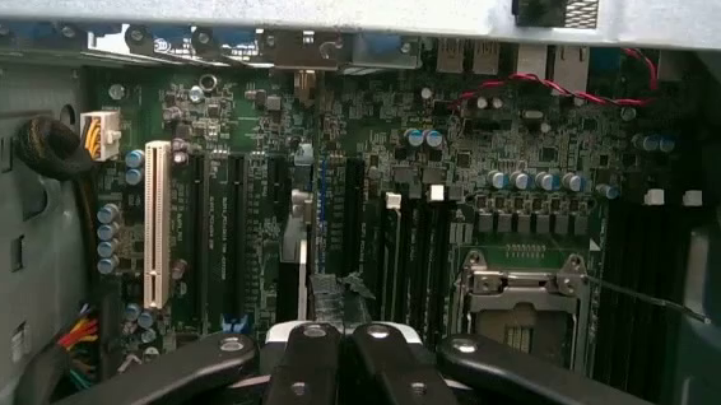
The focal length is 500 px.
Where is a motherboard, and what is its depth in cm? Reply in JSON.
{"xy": [446, 192], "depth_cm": 25.2}
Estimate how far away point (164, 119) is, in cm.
25.9
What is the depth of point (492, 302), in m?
0.27
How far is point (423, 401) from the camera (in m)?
0.08
